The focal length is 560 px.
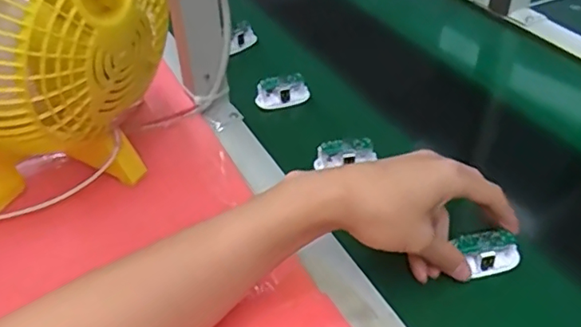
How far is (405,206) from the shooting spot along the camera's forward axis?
384 mm

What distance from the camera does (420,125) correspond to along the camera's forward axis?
1558mm

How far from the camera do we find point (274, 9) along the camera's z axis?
1594 millimetres

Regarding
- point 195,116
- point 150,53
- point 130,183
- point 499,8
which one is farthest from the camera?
point 499,8

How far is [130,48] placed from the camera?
0.418 m

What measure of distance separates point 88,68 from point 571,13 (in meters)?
0.632

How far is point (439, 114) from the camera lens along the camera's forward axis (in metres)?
1.500

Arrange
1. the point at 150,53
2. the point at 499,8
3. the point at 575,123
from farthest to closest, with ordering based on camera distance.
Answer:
the point at 575,123, the point at 499,8, the point at 150,53

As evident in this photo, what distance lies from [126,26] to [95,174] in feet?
0.467

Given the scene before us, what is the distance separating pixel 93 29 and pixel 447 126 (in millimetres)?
1235

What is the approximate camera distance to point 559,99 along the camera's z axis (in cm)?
81.3

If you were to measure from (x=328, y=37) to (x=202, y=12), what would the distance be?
3.981ft

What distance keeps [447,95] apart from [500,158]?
61.2cm

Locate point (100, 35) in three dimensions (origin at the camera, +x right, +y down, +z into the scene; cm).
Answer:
(-13.1, -8.8, 38.8)

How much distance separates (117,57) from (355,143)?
0.225 metres

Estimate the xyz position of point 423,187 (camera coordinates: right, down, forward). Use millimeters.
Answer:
(91, 17, 387)

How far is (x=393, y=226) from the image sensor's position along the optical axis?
38.6 centimetres

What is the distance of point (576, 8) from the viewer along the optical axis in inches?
29.56

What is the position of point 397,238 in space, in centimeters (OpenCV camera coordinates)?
(7.4, 5.2, 39.1)

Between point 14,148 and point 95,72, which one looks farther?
point 14,148

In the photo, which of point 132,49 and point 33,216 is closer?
point 132,49

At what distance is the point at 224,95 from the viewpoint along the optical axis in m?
0.587

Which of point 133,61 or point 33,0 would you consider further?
point 133,61
